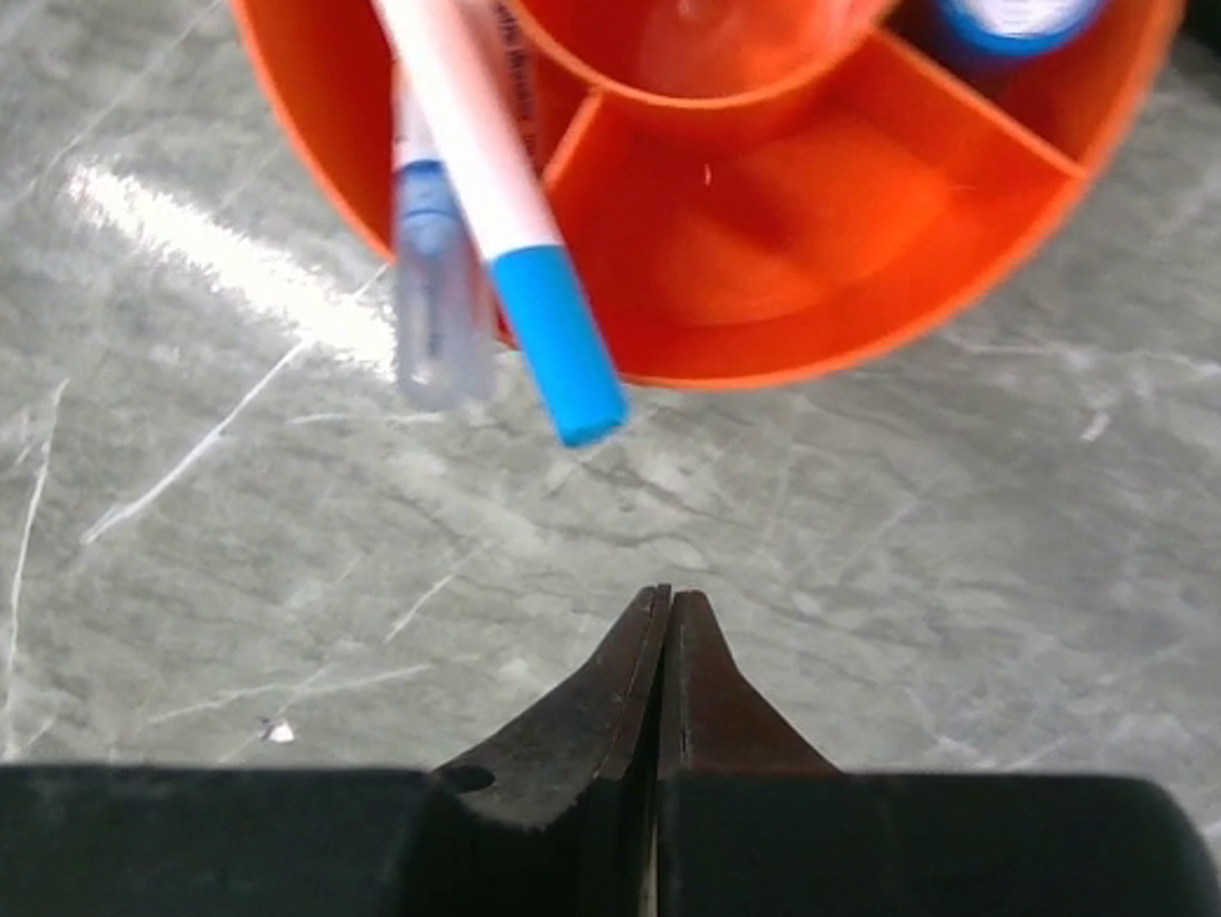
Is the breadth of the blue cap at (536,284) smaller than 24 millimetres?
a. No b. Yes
b
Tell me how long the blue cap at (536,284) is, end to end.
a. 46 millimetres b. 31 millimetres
b
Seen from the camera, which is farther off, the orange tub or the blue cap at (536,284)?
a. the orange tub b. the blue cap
a
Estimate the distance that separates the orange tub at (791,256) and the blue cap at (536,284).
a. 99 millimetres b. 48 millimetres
a
